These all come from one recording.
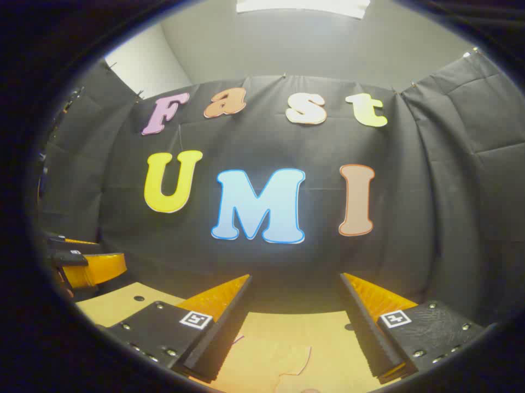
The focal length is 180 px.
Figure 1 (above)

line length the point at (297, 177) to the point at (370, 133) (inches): 19.7
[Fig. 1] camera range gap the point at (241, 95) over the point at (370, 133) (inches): 5.9
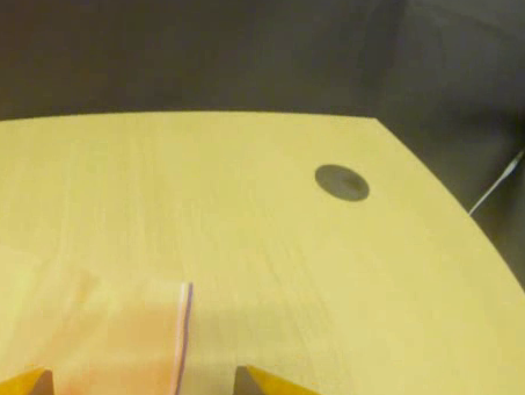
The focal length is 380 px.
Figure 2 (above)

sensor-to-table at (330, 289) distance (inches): 9.2
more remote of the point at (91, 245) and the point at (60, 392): point at (91, 245)
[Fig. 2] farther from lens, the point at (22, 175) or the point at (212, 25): point at (212, 25)
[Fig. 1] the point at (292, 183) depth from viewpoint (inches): 26.7
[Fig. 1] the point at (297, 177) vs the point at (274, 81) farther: point at (274, 81)
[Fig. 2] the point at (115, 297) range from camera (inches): 7.6
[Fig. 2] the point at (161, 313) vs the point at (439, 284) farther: point at (439, 284)
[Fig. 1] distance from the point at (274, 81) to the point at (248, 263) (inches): 46.7
